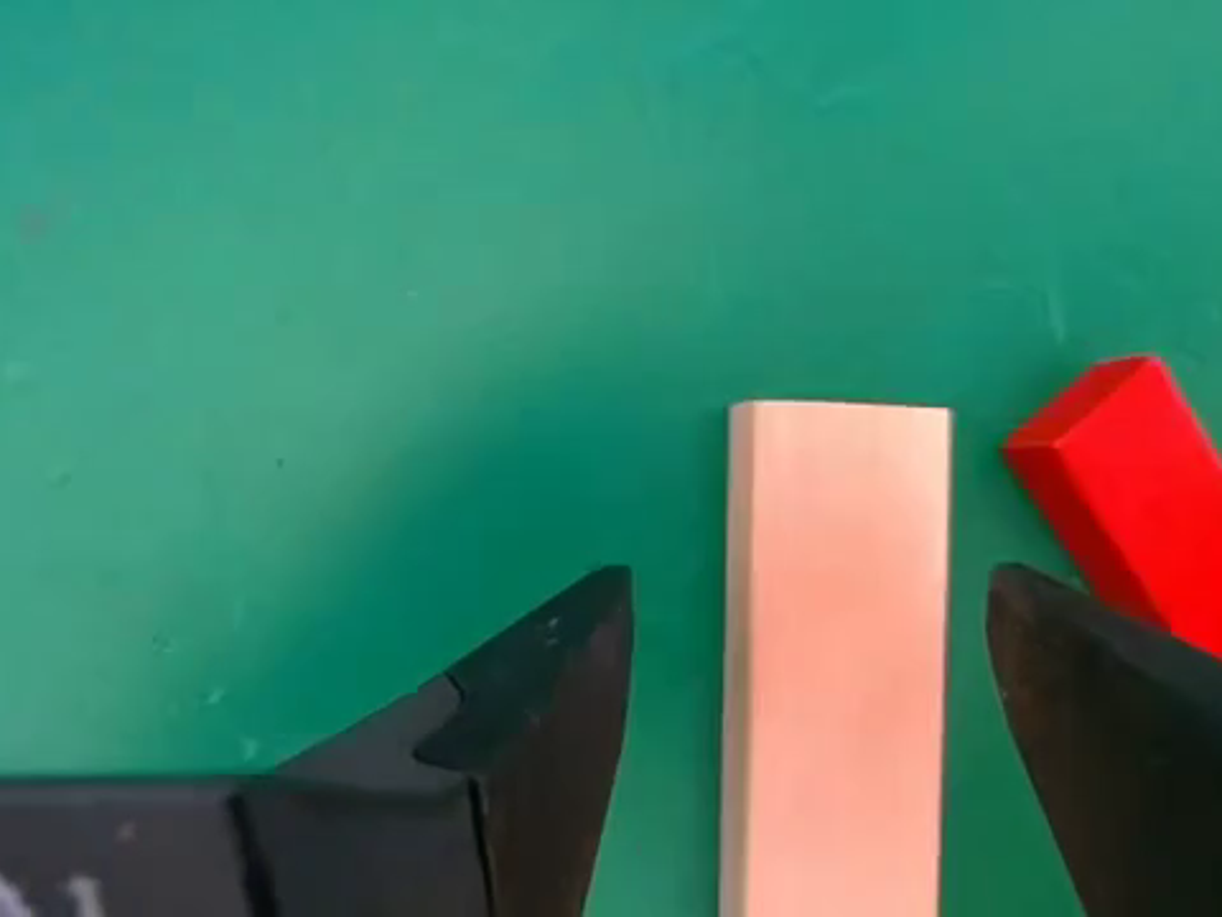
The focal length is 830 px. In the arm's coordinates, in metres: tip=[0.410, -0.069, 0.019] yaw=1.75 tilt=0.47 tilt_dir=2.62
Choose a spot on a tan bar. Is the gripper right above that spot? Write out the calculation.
Tan bar: pixel (838, 635)
Where the gripper would land: (799, 607)
Gap right in the picture ~ 0.005 m
Gap up in the picture ~ -0.004 m
Picture right, in the arm's axes = (cos(yaw), sin(yaw)) = (cos(1.75), sin(1.75)) = (-0.178, 0.984)
Picture up, in the arm's axes = (-sin(yaw), cos(yaw)) = (-0.984, -0.178)
Move = gap right * picture right + gap up * picture up = 0.005 * (-0.178, 0.984) + (-0.004) * (-0.984, -0.178) = (0.003, 0.006) m
Goal = tip + move = (0.410, -0.069) + (0.003, 0.006) = (0.413, -0.063) m
Length of the move = sqrt(0.003**2 + 0.006**2) = 0.007 m
Lined up (within 0.02 m)? 0.007 < 0.02, so yes
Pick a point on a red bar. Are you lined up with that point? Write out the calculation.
Red bar: pixel (1172, 520)
Where the gripper would land: (799, 607)
Gap right in the picture ~ 0.062 m
Gap up in the picture ~ 0.010 m
Picture right, in the arm's axes = (cos(yaw), sin(yaw)) = (cos(1.75), sin(1.75)) = (-0.178, 0.984)
Picture up, in the arm's axes = (-sin(yaw), cos(yaw)) = (-0.984, -0.178)
Move = gap right * picture right + gap up * picture up = 0.062 * (-0.178, 0.984) + 0.010 * (-0.984, -0.178) = (-0.021, 0.059) m
Goal = tip + move = (0.410, -0.069) + (-0.021, 0.059) = (0.389, -0.010) m
Length of the move = sqrt((-0.021)**2 + 0.059**2) = 0.063 m
Lined up (within 0.02 m)? 0.063 >= 0.02, so no
